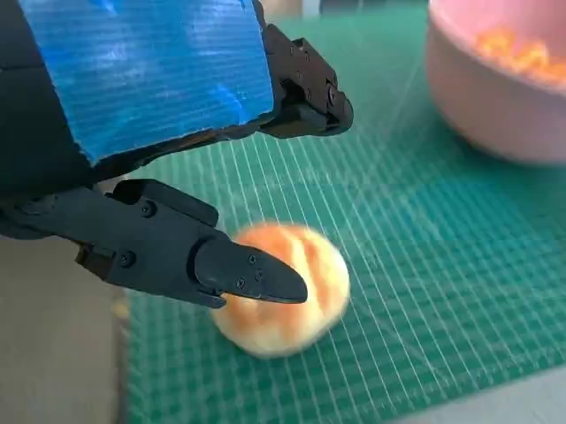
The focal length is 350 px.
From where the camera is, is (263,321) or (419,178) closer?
(263,321)

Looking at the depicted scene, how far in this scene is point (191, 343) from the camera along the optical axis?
19.6 centimetres

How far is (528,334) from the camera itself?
203 mm

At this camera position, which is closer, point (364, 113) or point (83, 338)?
point (83, 338)

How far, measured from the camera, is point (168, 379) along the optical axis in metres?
0.18

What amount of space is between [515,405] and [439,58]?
222 millimetres

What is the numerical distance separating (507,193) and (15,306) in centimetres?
34.6

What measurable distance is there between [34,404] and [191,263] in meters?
0.16

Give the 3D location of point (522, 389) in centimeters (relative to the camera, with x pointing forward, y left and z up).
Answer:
(18.6, -13.0, -9.5)

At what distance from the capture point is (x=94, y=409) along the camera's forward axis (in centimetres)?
17.5

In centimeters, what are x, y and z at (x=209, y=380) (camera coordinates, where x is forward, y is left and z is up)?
(18.4, 3.9, -8.9)

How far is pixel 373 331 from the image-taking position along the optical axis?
0.663ft

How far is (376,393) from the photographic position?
18.3 cm

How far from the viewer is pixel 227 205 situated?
0.25 m

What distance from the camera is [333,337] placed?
200 millimetres

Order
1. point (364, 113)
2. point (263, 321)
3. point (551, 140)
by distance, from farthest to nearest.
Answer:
1. point (364, 113)
2. point (551, 140)
3. point (263, 321)

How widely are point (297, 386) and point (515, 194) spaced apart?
21.8 cm

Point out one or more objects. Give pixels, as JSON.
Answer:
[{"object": "bun", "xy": [292, 309]}]
